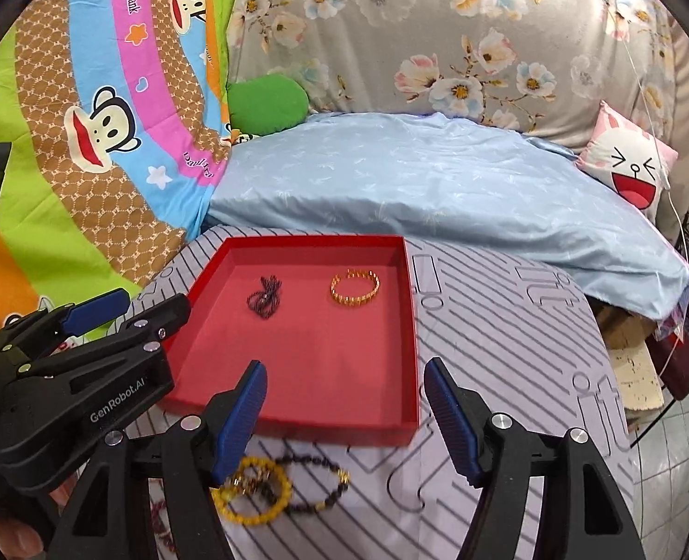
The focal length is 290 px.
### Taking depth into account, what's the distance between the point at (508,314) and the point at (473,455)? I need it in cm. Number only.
29.0

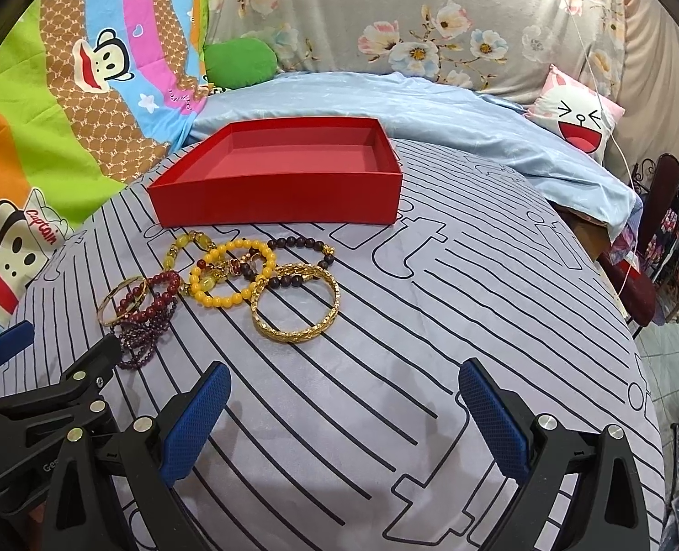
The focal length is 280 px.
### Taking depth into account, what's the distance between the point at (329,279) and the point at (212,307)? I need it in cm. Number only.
8.6

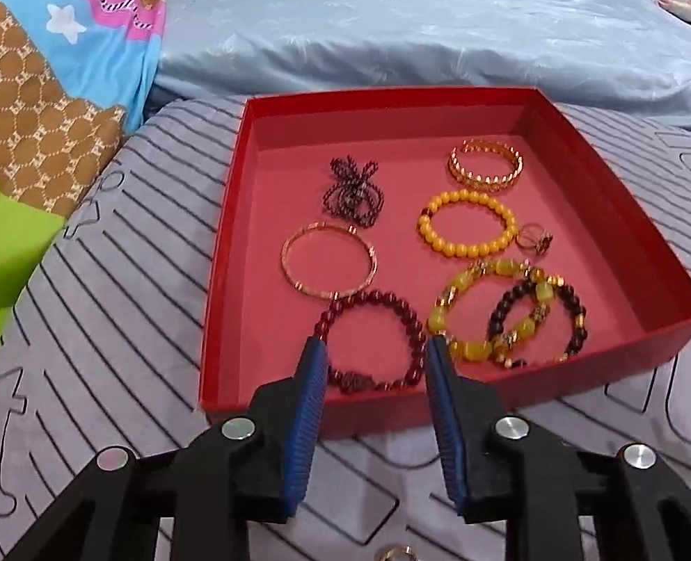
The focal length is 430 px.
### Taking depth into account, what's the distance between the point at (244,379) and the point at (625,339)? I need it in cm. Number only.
21.2

